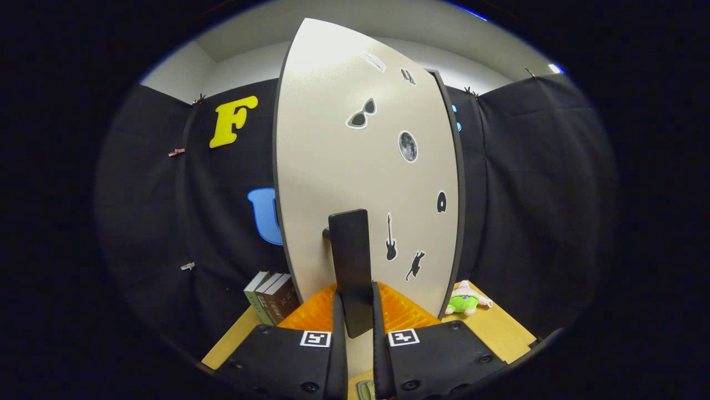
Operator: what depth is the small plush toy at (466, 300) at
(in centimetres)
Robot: 49 cm.
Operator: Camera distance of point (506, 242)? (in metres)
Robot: 0.79 m.
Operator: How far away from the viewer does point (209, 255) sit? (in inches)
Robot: Its depth is about 27 in.
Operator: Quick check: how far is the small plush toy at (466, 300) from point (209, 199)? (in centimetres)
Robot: I get 121 cm.
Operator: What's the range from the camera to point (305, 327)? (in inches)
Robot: Point (305, 327) sits about 3 in away.
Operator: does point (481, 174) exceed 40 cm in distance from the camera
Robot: yes
